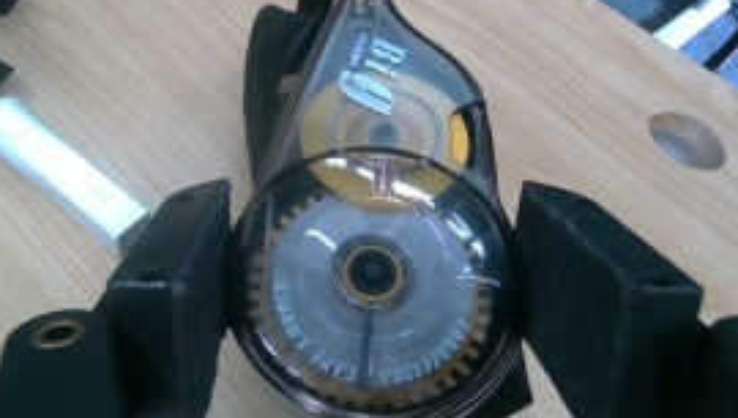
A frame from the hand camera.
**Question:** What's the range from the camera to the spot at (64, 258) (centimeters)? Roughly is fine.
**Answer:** 24

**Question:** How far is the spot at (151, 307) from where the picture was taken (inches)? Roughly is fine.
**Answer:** 3

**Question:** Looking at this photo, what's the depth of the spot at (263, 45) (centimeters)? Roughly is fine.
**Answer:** 25

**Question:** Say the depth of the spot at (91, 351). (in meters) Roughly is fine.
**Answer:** 0.06

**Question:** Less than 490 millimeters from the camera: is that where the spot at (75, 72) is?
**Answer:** Yes

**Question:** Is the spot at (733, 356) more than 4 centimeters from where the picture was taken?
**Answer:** Yes

